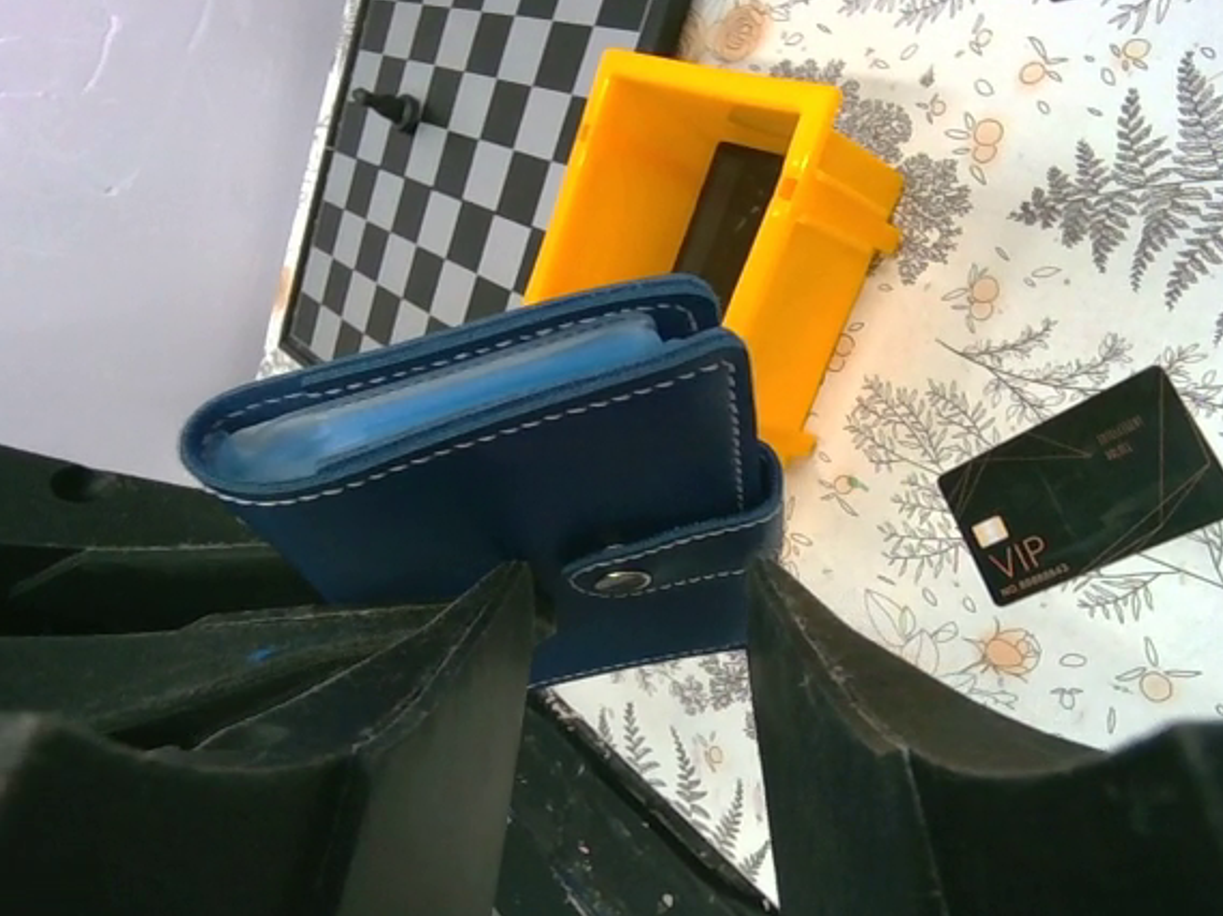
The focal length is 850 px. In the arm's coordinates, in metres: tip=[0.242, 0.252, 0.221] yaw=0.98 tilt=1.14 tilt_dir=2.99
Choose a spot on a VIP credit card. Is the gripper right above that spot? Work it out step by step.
VIP credit card: at (1120, 476)
Spot straight below the gripper: (637, 580)
Gap right in the image: about 0.031 m
Gap up in the image: about 0.031 m
Image right, in the arm's axes = (cos(yaw), sin(yaw)) = (cos(0.98), sin(0.98)) = (0.557, 0.830)
Image up, in the arm's axes = (-sin(yaw), cos(yaw)) = (-0.830, 0.557)
Move = gap right * image right + gap up * image up = 0.031 * (0.557, 0.830) + 0.031 * (-0.830, 0.557) = (-0.008, 0.043) m
Target = tip + move = (0.242, 0.252) + (-0.008, 0.043) = (0.234, 0.295) m
Length of the move = sqrt((-0.008)^2 + 0.043^2) = 0.044 m
Lined up (within 0.02 m)? 0.044 >= 0.02, so no
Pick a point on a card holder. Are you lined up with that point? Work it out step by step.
Card holder: at (570, 437)
Spot straight below the gripper: (637, 580)
Gap right in the image: about 0.019 m (as if seen from straight overhead; perspective puts the point's pixel left of the landing spot)
Gap up in the image: about 0.020 m
Image right, in the arm's axes = (cos(yaw), sin(yaw)) = (cos(0.98), sin(0.98)) = (0.557, 0.830)
Image up, in the arm's axes = (-sin(yaw), cos(yaw)) = (-0.830, 0.557)
Move = gap right * image right + gap up * image up = 0.019 * (0.557, 0.830) + 0.020 * (-0.830, 0.557) = (-0.006, 0.027) m
Target = tip + move = (0.242, 0.252) + (-0.006, 0.027) = (0.236, 0.279) m
Length of the move = sqrt((-0.006)^2 + 0.027^2) = 0.028 m
Lined up (within 0.02 m)? 0.028 >= 0.02, so no
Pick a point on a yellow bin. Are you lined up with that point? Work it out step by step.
Yellow bin: at (656, 121)
Spot straight below the gripper: (637, 580)
Gap right in the image: about -0.128 m (as if seen from straight overhead; perspective puts the point's pixel right of the landing spot)
Gap up in the image: about 0.190 m
Image right, in the arm's axes = (cos(yaw), sin(yaw)) = (cos(0.98), sin(0.98)) = (0.557, 0.830)
Image up, in the arm's axes = (-sin(yaw), cos(yaw)) = (-0.830, 0.557)
Move = gap right * image right + gap up * image up = -0.128 * (0.557, 0.830) + 0.190 * (-0.830, 0.557) = (-0.229, 0.000) m
Target = tip + move = (0.242, 0.252) + (-0.229, 0.000) = (0.013, 0.252) m
Length of the move = sqrt((-0.229)^2 + 0.000^2) = 0.229 m
Lined up (within 0.02 m)? 0.229 >= 0.02, so no
